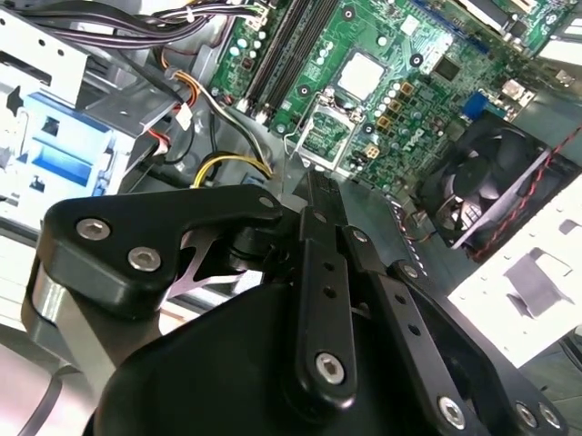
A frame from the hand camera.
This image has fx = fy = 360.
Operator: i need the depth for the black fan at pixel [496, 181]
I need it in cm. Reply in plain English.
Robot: The depth of the black fan at pixel [496, 181] is 26.0 cm.
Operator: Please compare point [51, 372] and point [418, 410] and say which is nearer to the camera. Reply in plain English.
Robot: Measured from the camera, the closer of point [51, 372] and point [418, 410] is point [418, 410].
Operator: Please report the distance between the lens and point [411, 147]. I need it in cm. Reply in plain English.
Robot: The distance between the lens and point [411, 147] is 37.1 cm.
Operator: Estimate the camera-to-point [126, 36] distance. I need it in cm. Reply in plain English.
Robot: In this image, the depth of point [126, 36] is roughly 25.0 cm.
